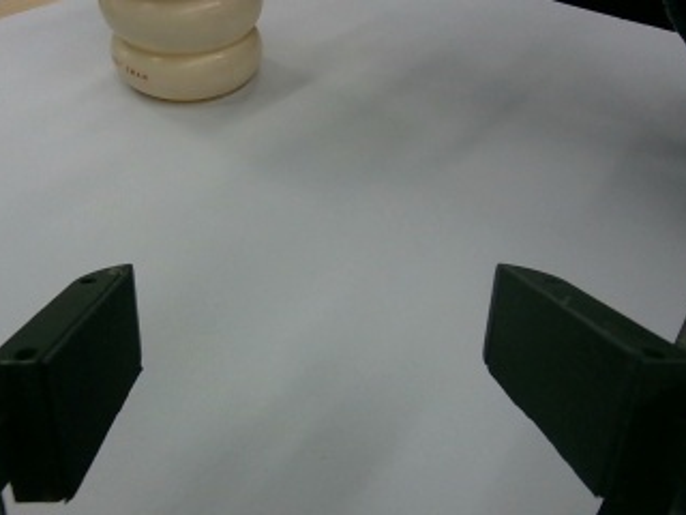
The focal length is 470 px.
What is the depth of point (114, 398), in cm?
8.9
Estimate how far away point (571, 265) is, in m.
0.24
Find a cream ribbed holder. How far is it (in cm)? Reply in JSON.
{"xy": [187, 41], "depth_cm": 27.4}
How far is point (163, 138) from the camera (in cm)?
28.9
